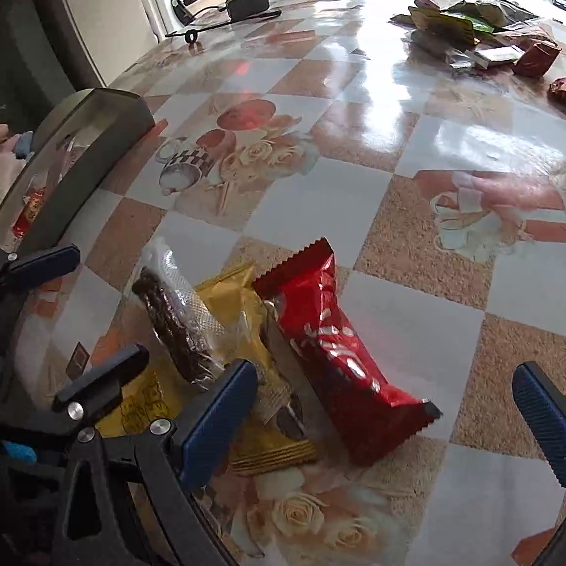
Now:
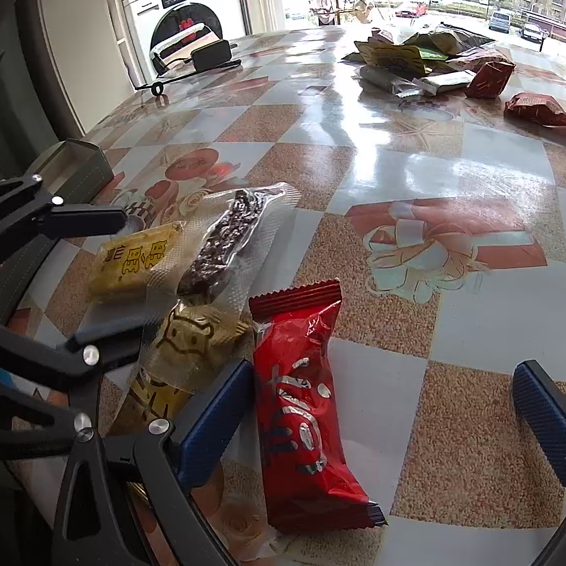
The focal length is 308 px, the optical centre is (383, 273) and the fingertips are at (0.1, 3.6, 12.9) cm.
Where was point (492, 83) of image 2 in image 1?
[539, 64]
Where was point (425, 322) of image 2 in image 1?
[483, 279]
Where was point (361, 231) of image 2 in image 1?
[427, 194]
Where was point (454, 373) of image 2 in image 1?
[505, 324]
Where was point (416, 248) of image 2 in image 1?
[476, 215]
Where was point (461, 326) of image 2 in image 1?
[512, 286]
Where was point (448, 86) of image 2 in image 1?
[498, 61]
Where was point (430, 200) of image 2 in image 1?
[487, 173]
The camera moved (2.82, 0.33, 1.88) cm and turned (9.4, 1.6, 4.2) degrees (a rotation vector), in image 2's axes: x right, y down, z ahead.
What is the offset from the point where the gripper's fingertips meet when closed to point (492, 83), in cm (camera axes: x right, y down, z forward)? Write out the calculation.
Same point in image 1: (539, 64)
Lens distortion: too large to triangulate
Depth by eye ≈ 23.1 cm
Right of the camera ≈ 10.1 cm
Down from the camera ≈ -17.5 cm
From the fingertips = (right, down, depth) − fingertips = (10.1, -17.5, 23.1) − (0.1, 3.6, 12.9) = (10.0, -21.1, 10.2) cm
Would closing now pinch that exact spot? no
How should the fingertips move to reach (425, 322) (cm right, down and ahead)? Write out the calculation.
Same point in image 1: (483, 279)
Lens distortion: small
With the camera's turn undone = (483, 279) rotated by (-9.4, -1.6, -4.2) degrees = (477, 323)
Disparity in x = 477 − 425 = 52 px
Pixels from centre = 477 − 383 = 94 px
Depth = (focal length × move right − pixels from centre × move ahead) ÷ disparity = (308 × 2.82 − 94 × 1.88) ÷ 52 = (868.56 − 176.72) ÷ 52 = 691.84 ÷ 52 = 13.3 cm
Right of the camera = (x − centre x) × depth ÷ focal length = (425 − 383) × 13.3 ÷ 308 = 1.8 cm
Down from the camera = (y − centre y) × depth ÷ focal length = (322 − 273) × 13.3 ÷ 308 = 2.1 cm
From the fingertips = (right, down, depth) − fingertips = (1.8, 2.1, 13.3) − (0.1, 3.6, 12.9) = (1.7, -1.5, 0.4) cm
Would closing now pinch that exact spot? maybe
